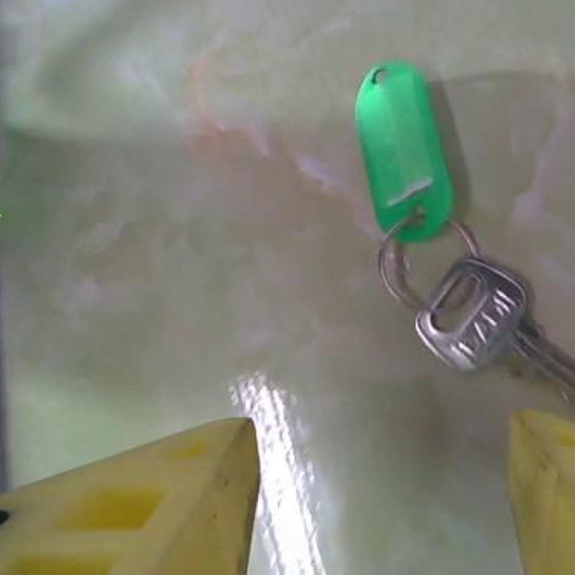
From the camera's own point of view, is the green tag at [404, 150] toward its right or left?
right

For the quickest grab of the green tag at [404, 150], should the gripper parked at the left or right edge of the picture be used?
right

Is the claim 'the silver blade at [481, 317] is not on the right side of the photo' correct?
no

